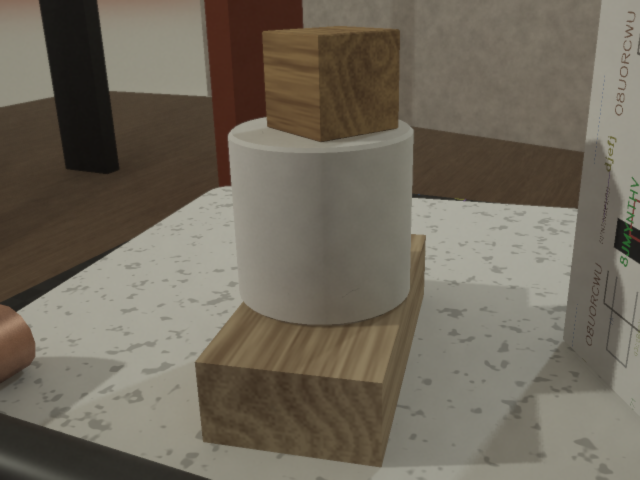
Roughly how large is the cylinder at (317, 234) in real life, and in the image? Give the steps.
Actual size ≈ 6.0 cm
Endpoints: (316, 325), (320, 142)
Size in the image = √((320 - 316)² + (325 - 142)²) = 183 px
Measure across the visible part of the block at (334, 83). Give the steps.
Actual size ≈ 4.4 cm
Endpoints: (265, 87), (398, 80)
Size in the image = √((398 - 265)² + (87 - 80)²) = 133 px
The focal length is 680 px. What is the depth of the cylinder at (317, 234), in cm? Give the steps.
Depth = focal length · actual size / size in the image = 680 · 6.0 / 183 = 22.3 cm
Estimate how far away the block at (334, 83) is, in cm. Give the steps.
Depth = focal length · actual size / size in the image = 680 · 4.4 / 133 = 22.5 cm
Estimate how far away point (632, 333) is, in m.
0.223
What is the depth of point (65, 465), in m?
0.170
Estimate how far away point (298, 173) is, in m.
0.207
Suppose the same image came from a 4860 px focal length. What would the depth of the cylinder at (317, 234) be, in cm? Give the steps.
Depth = focal length · actual size / size in the image = 4860 · 6.0 / 183 = 159.3 cm
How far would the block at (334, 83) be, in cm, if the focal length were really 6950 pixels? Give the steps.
Depth = focal length · actual size / size in the image = 6950 · 4.4 / 133 = 229.9 cm
